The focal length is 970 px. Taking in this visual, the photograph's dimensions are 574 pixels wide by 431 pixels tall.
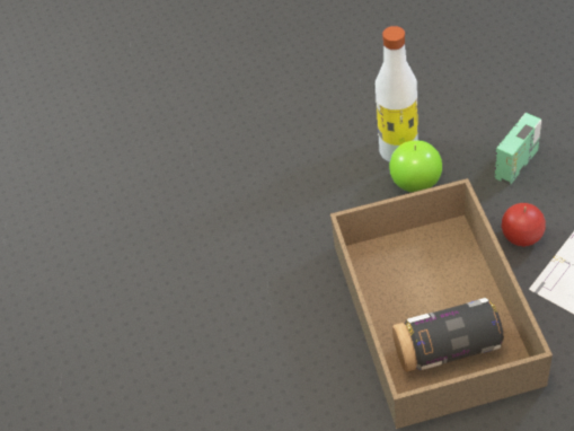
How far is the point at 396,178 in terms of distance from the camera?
1.408m

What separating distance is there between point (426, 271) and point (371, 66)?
0.437 m

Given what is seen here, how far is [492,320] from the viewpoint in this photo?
3.949ft

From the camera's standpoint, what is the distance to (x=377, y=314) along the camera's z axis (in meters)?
1.307

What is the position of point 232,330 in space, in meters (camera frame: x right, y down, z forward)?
(-0.073, 0.156, 1.323)

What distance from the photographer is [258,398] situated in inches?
49.25

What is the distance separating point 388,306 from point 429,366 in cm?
12.6

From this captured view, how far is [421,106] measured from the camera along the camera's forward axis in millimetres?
1550

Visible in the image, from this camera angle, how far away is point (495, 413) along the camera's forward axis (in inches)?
47.06

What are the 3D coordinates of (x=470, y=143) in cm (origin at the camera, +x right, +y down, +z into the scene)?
(28.4, -11.1, 148.6)

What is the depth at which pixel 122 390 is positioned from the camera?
4.212 ft

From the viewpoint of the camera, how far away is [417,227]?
1.392 metres

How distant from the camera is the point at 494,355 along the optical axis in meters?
1.243

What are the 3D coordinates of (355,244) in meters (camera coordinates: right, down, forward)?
(0.099, 0.041, 1.386)
